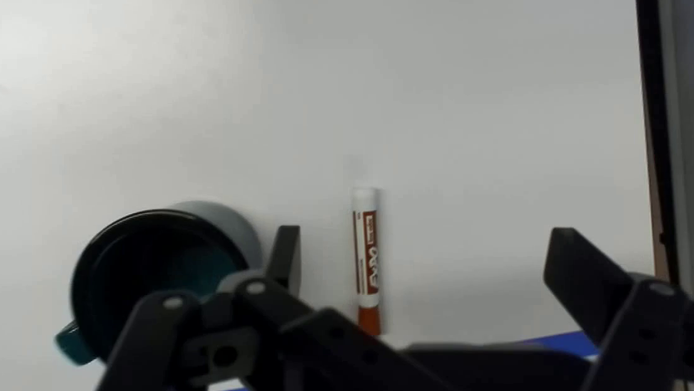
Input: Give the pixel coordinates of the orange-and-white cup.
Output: orange-and-white cup not found
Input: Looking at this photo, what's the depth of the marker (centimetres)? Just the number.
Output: 35.1
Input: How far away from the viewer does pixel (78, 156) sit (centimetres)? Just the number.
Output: 33.4
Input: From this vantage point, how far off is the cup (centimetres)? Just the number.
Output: 34.9
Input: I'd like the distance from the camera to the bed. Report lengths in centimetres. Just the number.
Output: no bed in view
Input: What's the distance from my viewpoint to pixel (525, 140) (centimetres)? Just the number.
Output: 36.6
